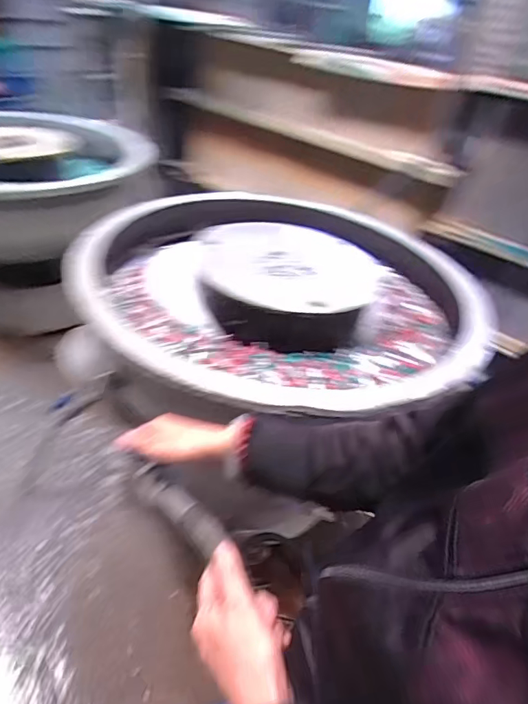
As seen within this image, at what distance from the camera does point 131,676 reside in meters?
1.137

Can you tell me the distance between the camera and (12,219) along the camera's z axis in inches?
64.73

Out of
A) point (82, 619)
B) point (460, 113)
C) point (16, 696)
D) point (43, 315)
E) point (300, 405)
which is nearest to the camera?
point (300, 405)

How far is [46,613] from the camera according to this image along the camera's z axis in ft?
4.035

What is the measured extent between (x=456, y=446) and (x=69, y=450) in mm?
1602

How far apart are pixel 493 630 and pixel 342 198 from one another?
7.091ft

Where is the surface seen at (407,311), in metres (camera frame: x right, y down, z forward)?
(0.396, -0.111, 1.249)

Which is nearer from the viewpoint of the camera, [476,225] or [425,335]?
[425,335]

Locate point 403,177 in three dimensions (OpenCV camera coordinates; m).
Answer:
(0.653, -0.821, 2.123)

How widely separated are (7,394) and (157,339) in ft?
3.946

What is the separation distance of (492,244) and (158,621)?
1.847 m

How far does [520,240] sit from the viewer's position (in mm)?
1879

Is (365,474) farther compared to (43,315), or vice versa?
(43,315)

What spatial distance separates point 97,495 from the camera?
1.534 m

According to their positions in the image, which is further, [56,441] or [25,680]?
[56,441]

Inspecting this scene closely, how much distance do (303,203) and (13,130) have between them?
1.490 m

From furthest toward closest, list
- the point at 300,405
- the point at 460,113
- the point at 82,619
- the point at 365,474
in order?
the point at 460,113
the point at 82,619
the point at 300,405
the point at 365,474

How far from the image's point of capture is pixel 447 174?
6.720ft

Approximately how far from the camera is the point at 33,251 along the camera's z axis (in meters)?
1.837

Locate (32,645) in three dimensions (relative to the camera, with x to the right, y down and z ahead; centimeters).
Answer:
(-59.8, 76.0, 116.9)

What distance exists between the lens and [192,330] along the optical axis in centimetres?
103.6

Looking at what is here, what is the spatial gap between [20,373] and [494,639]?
2.052 meters

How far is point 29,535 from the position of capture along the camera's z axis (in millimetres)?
1398
